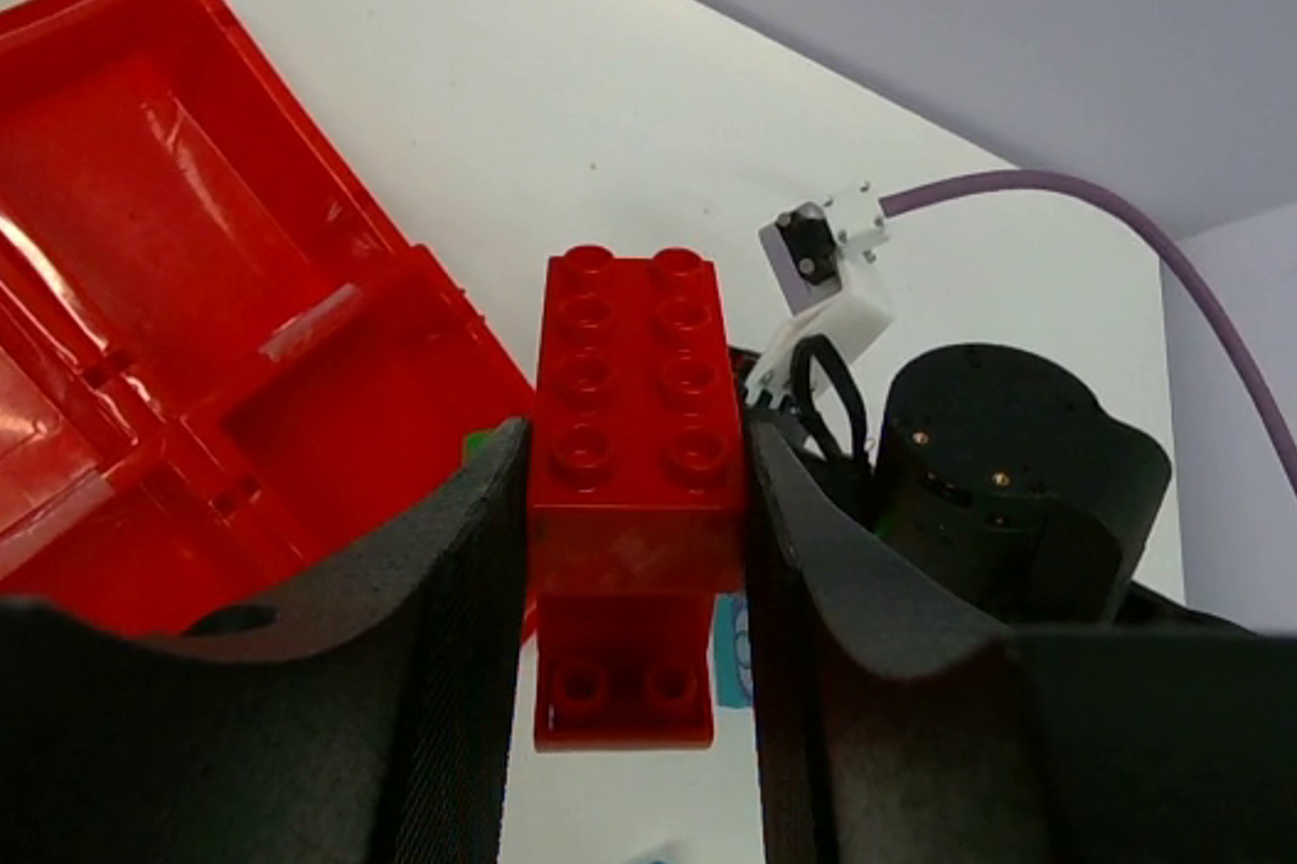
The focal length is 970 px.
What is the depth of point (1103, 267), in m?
0.843
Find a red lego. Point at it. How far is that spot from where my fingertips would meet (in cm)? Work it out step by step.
Where the fingertips would meet: at (642, 436), depth ~ 14.9 cm
Red lego: at (638, 449), depth ~ 13.5 cm
Ahead = object depth - fingertip depth = 13.5 - 14.9 = -1.4 cm
Right of the fingertips ~ 0.0 cm
Down from the fingertips ~ 0.0 cm
Total distance = sqrt(ahead**2 + right**2 + down**2) = sqrt((-1.4)**2 + 0.0**2 + 0.0**2) = 1.4 cm
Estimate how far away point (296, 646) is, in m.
0.064
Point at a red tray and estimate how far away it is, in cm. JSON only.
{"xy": [259, 390], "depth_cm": 35.4}
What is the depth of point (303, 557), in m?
0.355
